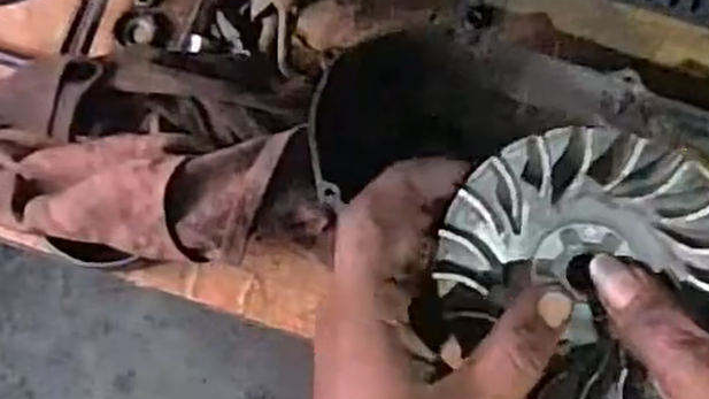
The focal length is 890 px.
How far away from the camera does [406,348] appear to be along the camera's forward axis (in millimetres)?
312

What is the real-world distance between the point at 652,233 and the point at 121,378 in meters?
1.20

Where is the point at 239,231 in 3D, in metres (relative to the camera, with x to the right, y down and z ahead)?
(-0.072, 0.021, 0.561)

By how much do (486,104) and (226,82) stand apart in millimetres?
171

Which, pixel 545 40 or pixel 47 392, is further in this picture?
pixel 47 392

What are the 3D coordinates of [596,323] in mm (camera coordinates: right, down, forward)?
(93, 47, 335)

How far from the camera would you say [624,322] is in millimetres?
313

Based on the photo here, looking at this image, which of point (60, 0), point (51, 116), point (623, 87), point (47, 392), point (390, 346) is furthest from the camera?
point (47, 392)

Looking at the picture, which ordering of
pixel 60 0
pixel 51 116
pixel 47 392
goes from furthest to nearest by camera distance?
pixel 47 392 > pixel 60 0 > pixel 51 116

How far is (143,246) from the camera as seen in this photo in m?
0.57

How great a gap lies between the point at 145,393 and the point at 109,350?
88 millimetres

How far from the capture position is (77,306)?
139.8 cm

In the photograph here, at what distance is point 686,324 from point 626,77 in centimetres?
25.2

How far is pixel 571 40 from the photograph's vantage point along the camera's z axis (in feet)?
1.96

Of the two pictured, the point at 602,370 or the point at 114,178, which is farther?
the point at 114,178

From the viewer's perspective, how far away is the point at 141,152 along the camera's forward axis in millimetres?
558

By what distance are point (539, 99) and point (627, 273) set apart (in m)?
0.25

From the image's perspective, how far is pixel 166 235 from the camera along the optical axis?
563 mm

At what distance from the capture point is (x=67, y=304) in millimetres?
1400

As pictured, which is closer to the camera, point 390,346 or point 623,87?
point 390,346

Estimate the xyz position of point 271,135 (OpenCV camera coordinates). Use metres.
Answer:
(-0.051, -0.040, 0.555)

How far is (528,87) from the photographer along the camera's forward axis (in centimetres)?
55.1

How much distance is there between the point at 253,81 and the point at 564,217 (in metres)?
0.32
